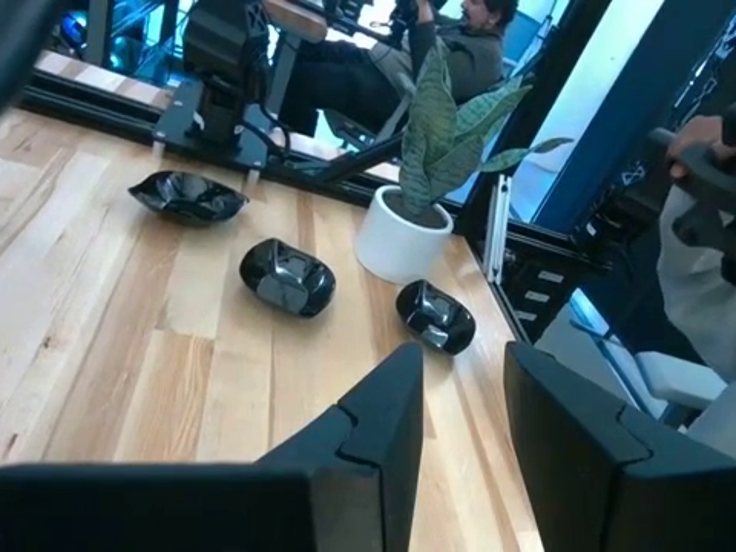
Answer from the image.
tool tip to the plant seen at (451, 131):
16 inches
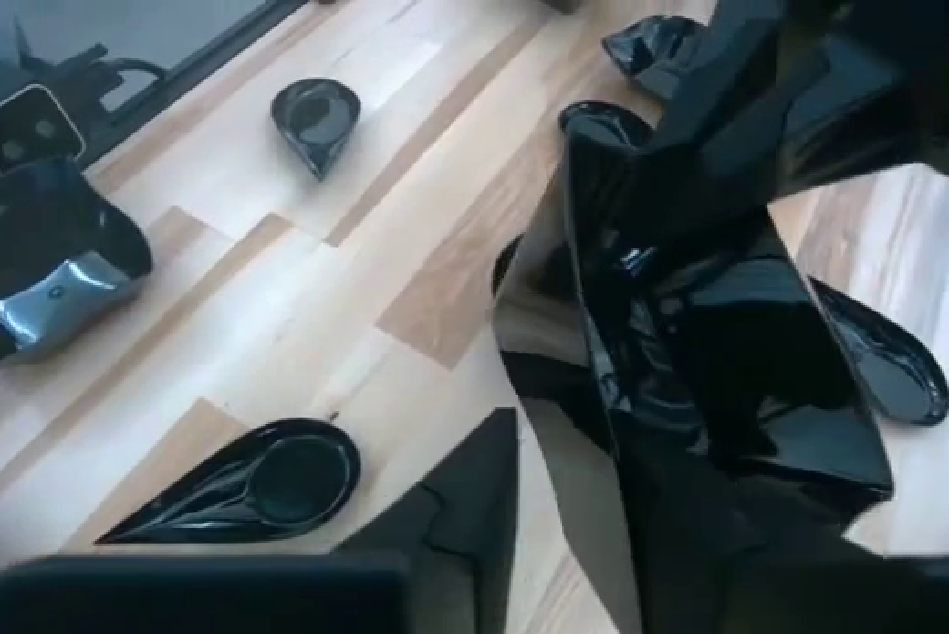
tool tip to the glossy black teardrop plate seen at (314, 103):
12 inches
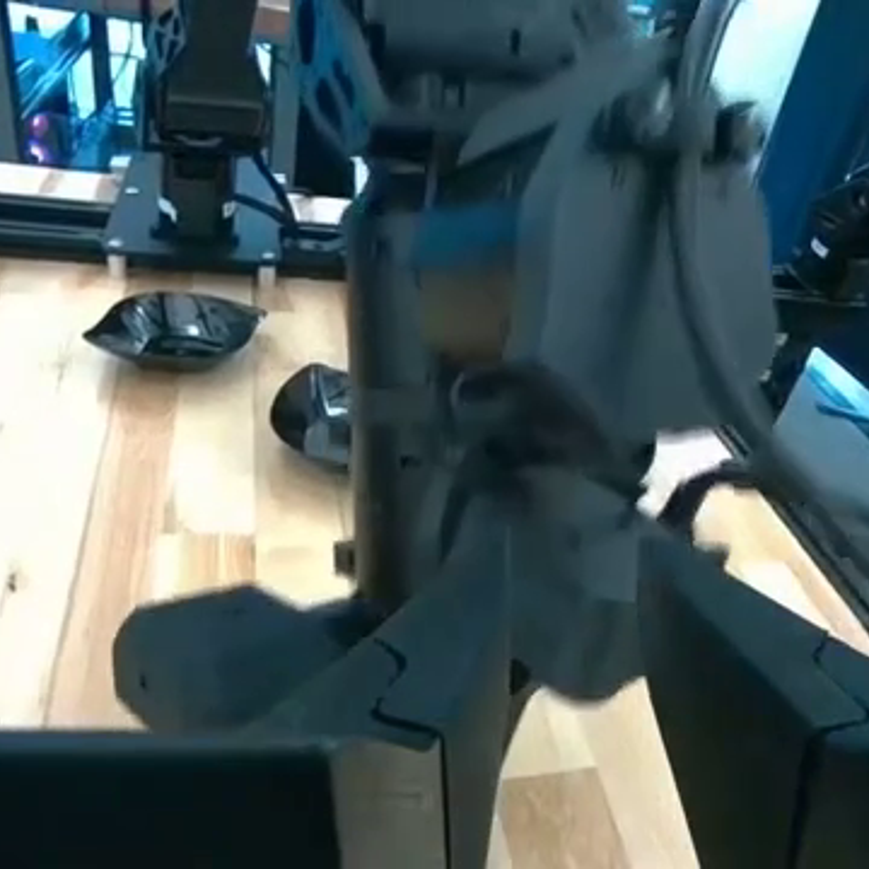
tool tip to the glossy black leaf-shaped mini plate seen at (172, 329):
17 inches
